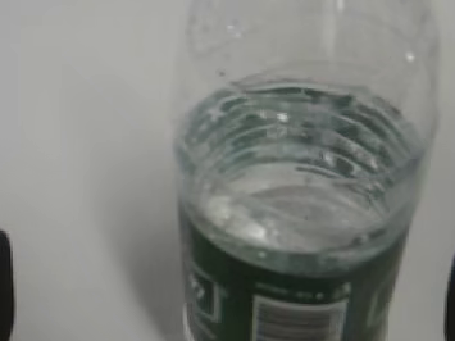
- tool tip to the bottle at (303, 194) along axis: 0.020 m.
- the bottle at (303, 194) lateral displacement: 0.015 m right.
